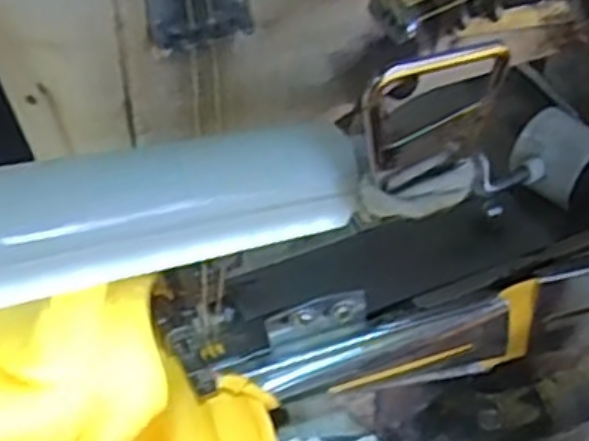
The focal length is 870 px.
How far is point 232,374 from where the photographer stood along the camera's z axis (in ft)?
0.950

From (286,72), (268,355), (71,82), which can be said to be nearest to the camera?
(71,82)

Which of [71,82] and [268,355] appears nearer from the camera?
[71,82]

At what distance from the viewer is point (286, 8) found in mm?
190

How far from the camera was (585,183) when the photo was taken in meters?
0.343

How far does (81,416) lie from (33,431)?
12 mm

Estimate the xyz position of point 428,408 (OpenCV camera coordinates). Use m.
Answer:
(0.052, 0.074, 0.336)

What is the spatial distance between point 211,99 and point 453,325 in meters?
0.129

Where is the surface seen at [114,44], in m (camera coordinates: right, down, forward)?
(-0.034, -0.034, 0.179)

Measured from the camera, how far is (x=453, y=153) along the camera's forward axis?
0.616ft

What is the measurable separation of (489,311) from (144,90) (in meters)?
0.145

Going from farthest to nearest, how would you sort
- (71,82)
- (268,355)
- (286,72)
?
(268,355) > (286,72) > (71,82)

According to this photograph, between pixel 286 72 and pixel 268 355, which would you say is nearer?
pixel 286 72

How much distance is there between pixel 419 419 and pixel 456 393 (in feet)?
0.058

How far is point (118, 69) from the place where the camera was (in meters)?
0.185

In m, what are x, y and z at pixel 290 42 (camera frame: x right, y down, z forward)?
(0.000, -0.040, 0.199)

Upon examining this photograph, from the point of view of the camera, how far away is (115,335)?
0.250 metres

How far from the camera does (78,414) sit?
23.3 centimetres

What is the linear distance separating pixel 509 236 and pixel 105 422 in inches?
7.20

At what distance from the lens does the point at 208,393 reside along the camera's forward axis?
0.961ft

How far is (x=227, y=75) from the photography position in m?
0.196

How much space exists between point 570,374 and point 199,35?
0.232 metres
